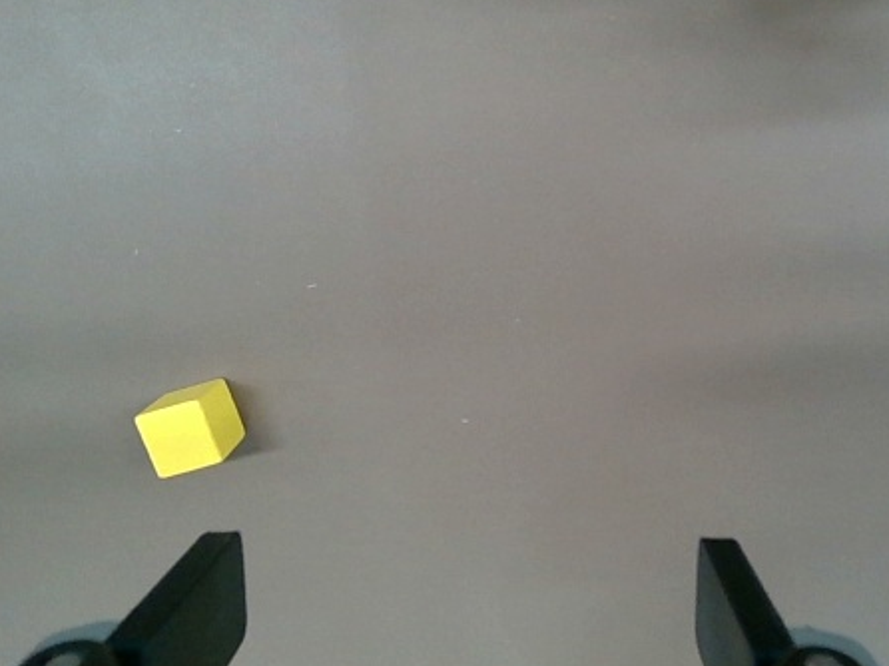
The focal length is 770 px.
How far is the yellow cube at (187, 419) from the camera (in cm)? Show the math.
Actual size ~ 5.7 cm
Opposite edges: (176, 392), (206, 466)
Size in the image = sqrt((206 - 176)**2 + (466 - 392)**2) = 80 px
Depth = focal length * actual size / size in the image = 770 * 5.7 / 80 = 54.9 cm
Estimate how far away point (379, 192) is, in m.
0.553
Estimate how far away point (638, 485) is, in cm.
59.6
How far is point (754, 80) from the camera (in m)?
0.537
